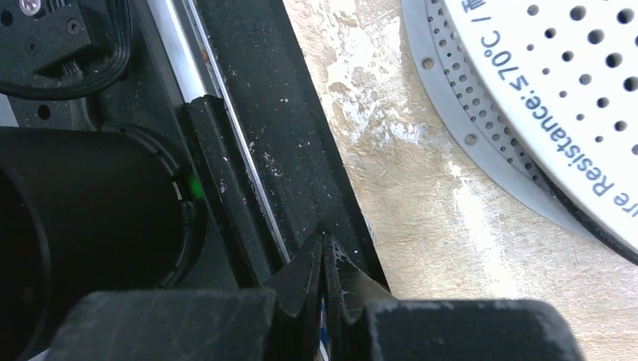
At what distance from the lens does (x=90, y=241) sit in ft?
0.287

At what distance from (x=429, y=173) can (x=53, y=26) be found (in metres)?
0.153

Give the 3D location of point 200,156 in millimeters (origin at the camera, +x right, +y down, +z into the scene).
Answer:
(-46, -9, 134)

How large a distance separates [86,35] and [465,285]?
0.554 feet

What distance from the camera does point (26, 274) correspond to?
7.9 centimetres

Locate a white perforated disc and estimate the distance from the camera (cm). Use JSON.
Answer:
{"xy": [554, 93], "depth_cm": 5.4}

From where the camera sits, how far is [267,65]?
0.444ft

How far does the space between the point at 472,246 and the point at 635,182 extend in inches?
2.92

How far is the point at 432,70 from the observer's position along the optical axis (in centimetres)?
11.7

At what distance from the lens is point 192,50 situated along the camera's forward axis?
0.136 metres

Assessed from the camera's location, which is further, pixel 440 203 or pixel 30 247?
pixel 440 203

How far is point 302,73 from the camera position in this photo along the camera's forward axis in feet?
0.435

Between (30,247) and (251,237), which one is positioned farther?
(251,237)

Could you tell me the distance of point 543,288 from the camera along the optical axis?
0.118 m

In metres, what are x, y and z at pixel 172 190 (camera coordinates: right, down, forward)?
(-0.052, 0.004, 0.122)

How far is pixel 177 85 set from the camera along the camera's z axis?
137 millimetres

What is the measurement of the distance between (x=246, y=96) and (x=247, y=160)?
0.026m
